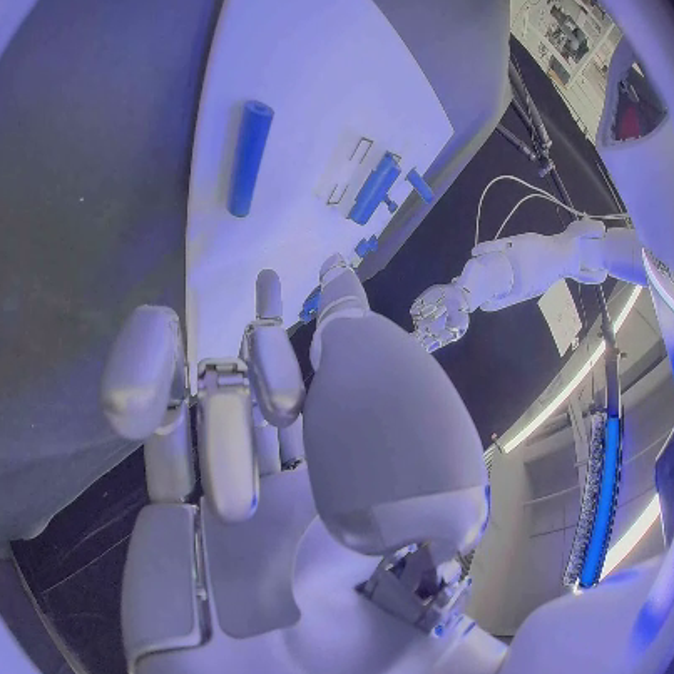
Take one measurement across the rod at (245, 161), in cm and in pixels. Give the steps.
Physical size ≈ 5.0 cm
Opposite edges: (234, 216), (259, 102)
Size in pixels = √((259 − 234)² + (216 − 102)²) = 117 px
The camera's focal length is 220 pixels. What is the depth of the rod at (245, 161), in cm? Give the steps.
Depth = focal length × physical size ÷ size in pixels = 220 × 5.0 ÷ 117 = 9.4 cm
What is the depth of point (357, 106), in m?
0.12
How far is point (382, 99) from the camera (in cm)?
13.2
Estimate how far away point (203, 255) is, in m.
0.14
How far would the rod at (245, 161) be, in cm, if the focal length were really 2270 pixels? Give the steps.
Depth = focal length × physical size ÷ size in pixels = 2270 × 5.0 ÷ 117 = 97.0 cm
